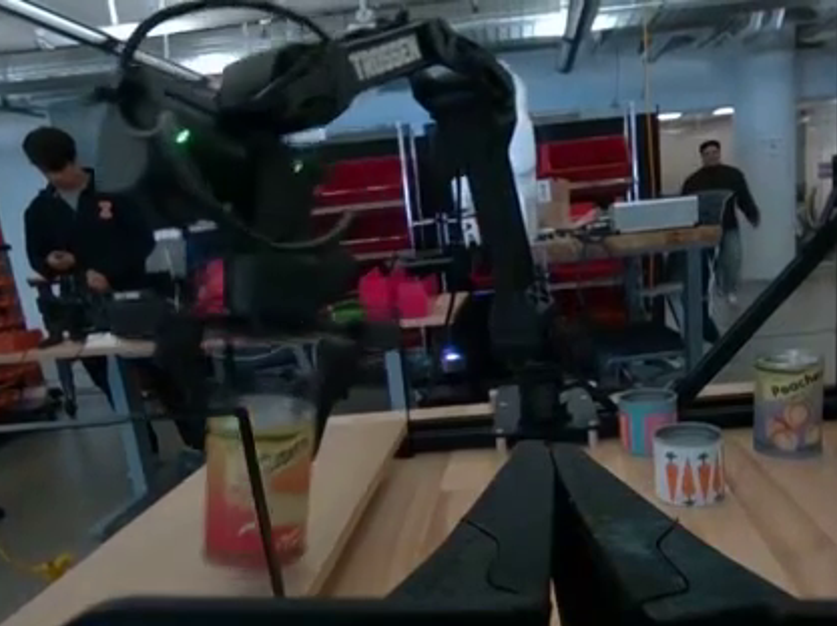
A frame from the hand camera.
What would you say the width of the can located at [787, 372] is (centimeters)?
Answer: 6.4 cm.
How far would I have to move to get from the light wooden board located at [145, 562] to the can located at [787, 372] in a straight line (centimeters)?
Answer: 59.1 cm.
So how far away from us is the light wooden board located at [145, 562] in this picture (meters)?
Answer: 0.475 m.
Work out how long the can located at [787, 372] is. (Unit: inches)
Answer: 4.3 in.
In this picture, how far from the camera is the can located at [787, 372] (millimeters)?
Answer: 647 mm.
